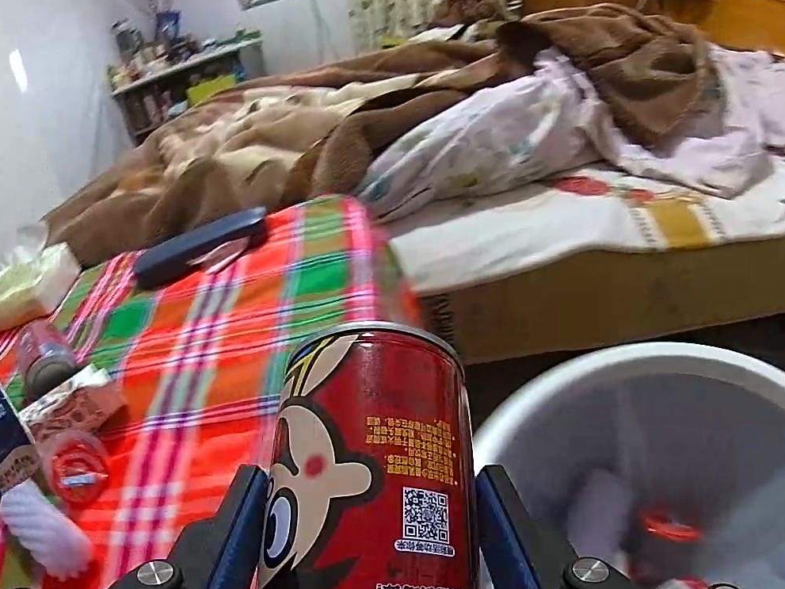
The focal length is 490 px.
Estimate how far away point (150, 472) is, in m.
0.267
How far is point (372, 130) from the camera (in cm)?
63.0
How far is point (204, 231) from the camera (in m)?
0.461
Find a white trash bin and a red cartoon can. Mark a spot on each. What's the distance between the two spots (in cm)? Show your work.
White trash bin: pixel (734, 388), depth ~ 22.4 cm
Red cartoon can: pixel (370, 506), depth ~ 9.0 cm
Offset across the image ~ 21.4 cm
Depth offset = 22.4 - 9.0 = 13.4 cm
Straight-line distance = sqrt(offset across the image**2 + depth offset**2) = sqrt(21.4**2 + 13.4**2) = 25.2 cm
